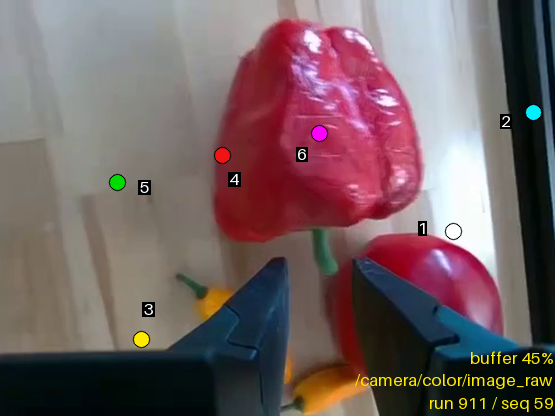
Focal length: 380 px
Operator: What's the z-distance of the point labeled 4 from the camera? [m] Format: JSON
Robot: {"answer_m": 0.127}
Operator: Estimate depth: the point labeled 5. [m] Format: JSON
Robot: {"answer_m": 0.140}
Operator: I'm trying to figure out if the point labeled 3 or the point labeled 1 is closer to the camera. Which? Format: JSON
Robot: {"answer": "point labeled 3"}
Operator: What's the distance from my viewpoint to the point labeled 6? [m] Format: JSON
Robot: {"answer_m": 0.105}
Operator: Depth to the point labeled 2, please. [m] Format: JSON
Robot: {"answer_m": 0.211}
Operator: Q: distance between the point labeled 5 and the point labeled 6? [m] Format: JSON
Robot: {"answer_m": 0.080}
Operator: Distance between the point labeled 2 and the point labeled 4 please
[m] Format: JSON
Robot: {"answer_m": 0.191}
